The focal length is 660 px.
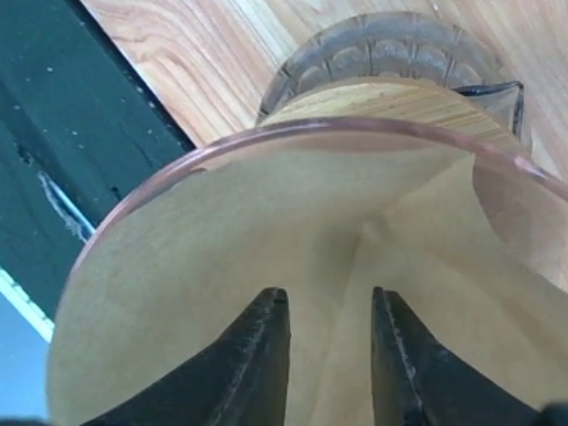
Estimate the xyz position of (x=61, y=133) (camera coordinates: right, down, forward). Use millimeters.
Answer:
(-99, -36, 303)

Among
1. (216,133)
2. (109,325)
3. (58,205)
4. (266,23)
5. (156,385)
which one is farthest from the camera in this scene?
(58,205)

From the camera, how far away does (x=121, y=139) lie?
0.30 metres

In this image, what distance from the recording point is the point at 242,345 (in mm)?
105

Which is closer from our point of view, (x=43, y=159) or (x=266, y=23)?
(x=266, y=23)

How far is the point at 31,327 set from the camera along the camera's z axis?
0.34m

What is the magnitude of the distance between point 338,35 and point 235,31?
0.144 ft

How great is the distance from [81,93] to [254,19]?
85 mm

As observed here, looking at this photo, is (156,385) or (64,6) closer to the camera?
(156,385)

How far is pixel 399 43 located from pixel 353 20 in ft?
0.07

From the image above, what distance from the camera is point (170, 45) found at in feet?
0.93

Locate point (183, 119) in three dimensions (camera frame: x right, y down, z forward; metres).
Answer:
(-0.043, -0.041, 0.293)

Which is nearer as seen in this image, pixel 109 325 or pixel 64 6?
pixel 109 325

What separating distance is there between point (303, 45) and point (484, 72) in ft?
0.24

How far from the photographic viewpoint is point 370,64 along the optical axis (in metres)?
0.26

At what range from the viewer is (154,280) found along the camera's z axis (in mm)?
140

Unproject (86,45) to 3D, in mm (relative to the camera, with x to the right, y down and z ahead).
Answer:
(-84, -72, 288)

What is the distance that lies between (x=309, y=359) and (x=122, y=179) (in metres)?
0.18

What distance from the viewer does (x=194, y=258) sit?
142mm

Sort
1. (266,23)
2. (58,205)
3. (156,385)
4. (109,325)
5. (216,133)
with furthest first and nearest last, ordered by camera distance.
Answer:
(58,205)
(216,133)
(266,23)
(109,325)
(156,385)

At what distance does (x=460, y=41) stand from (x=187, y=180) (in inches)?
6.40

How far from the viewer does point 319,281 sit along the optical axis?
0.15 meters

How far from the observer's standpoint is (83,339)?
0.14 m
